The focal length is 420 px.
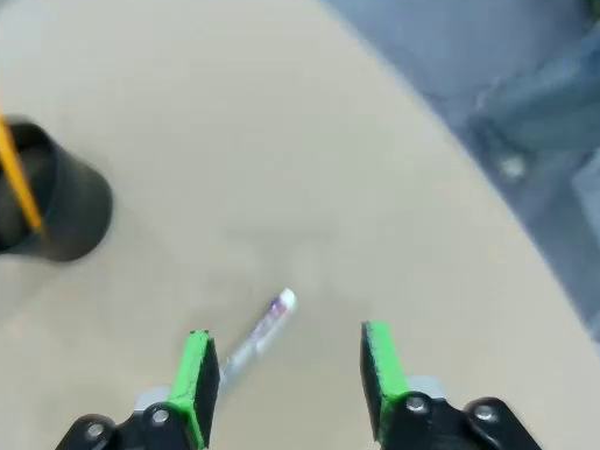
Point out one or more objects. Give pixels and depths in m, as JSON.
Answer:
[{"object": "silver pen", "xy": [256, 336], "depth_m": 0.294}]

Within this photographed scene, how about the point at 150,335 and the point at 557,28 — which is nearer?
the point at 150,335

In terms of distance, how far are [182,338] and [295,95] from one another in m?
0.203

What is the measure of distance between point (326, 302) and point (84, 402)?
20.0cm

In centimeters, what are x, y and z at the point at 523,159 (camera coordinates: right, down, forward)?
(75.0, -23.0, 127.6)

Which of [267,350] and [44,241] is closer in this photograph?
[44,241]

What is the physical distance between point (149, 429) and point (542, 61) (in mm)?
1679

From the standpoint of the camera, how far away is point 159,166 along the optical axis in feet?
0.987

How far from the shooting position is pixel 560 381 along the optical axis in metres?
0.324

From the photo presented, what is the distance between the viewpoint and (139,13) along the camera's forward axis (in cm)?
31.4

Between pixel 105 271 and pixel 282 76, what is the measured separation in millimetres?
201

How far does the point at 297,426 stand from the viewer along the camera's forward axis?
0.290 m

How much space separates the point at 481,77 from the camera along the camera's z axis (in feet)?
4.138

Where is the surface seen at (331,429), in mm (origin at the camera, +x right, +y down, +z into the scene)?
(25, 154, 293)

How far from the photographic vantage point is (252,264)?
0.301 metres

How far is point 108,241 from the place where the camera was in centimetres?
28.9

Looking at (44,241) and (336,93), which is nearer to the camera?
(44,241)

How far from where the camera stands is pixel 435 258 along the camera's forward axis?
1.050 feet
